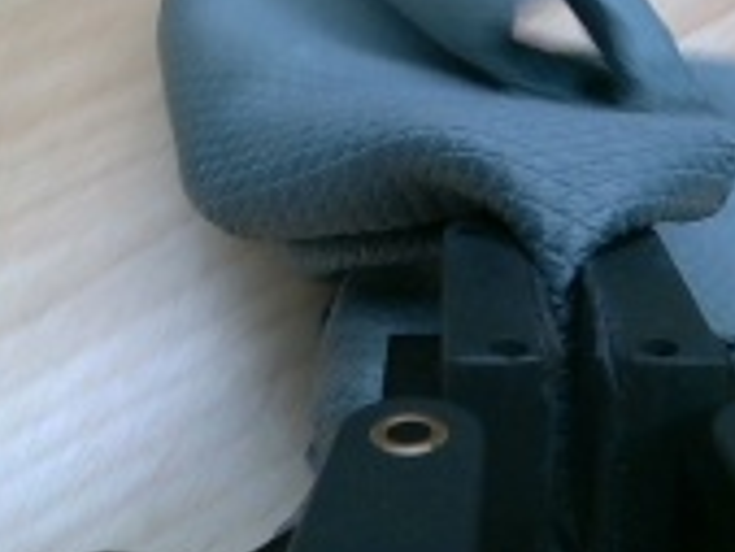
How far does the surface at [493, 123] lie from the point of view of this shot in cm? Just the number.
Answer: 10.9
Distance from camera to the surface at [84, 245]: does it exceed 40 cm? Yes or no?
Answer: no
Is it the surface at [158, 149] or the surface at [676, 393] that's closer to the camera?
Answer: surface at [676, 393]
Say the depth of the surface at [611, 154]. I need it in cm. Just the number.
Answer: 11.0
